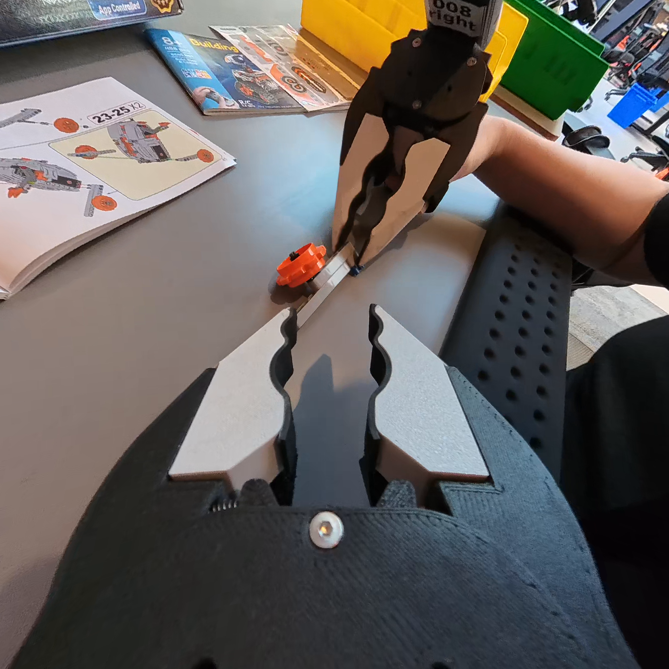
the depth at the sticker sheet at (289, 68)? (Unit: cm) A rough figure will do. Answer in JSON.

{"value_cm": 34}

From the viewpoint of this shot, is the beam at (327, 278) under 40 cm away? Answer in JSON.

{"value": true}

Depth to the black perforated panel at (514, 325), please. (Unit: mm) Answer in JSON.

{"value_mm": 230}

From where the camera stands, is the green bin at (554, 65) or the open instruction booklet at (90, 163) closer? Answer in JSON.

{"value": "open instruction booklet"}

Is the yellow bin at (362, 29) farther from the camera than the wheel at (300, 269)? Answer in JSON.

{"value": true}

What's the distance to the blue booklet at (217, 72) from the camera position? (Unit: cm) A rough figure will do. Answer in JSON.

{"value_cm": 29}

